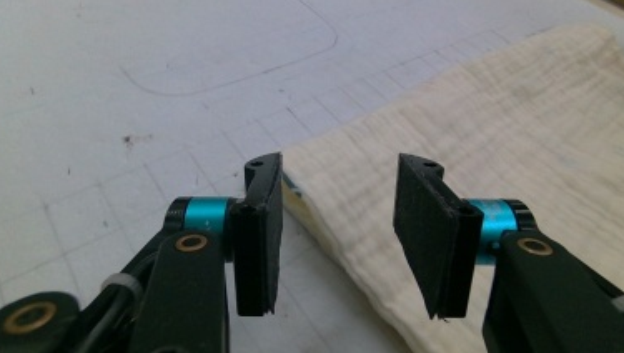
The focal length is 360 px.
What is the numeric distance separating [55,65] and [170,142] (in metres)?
0.08

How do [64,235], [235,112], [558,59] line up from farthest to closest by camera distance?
[558,59]
[235,112]
[64,235]

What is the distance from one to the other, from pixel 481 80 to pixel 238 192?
19.3cm

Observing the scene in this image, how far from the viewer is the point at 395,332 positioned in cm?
13.4

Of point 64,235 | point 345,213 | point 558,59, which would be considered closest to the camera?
point 64,235

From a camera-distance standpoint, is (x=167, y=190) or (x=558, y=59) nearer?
(x=167, y=190)

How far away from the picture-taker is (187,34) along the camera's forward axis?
220 millimetres

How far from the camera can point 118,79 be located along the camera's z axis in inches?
7.26

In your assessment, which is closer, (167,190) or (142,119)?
(167,190)

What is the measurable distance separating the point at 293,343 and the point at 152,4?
22.8 cm

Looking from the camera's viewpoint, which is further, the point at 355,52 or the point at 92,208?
the point at 355,52

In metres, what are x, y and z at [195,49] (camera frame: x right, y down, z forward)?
(-0.070, -0.077, 0.212)

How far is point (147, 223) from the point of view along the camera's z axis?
5.48 inches

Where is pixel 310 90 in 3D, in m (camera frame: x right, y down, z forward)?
(-0.001, -0.050, 0.209)

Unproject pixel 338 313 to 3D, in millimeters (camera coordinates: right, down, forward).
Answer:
(10, 50, 133)

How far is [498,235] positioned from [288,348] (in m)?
0.08

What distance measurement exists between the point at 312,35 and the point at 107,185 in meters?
0.17

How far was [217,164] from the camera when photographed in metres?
0.16

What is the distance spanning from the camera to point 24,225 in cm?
12.9

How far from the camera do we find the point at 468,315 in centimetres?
14.0

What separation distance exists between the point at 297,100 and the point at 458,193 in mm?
98

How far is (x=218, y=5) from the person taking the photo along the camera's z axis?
247 mm

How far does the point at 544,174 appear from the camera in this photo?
0.669 feet
